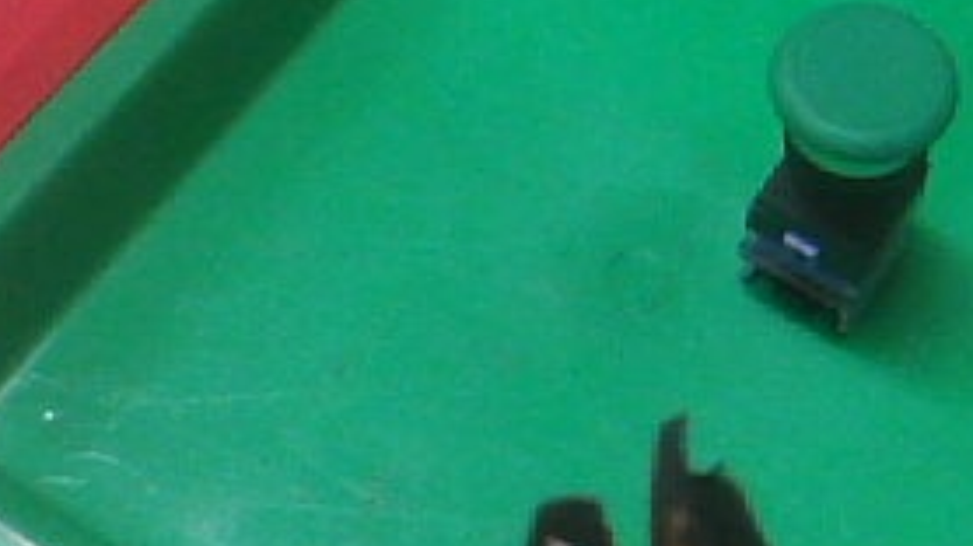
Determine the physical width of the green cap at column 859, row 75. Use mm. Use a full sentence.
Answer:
The green cap at column 859, row 75 has a width of 37 mm.
